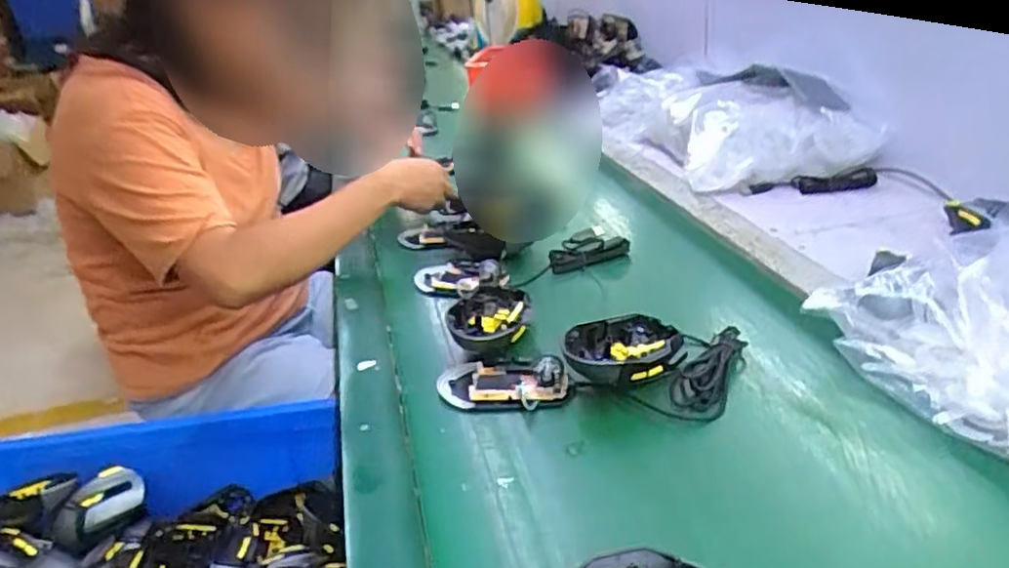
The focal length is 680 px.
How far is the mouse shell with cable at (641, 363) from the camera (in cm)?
56.9
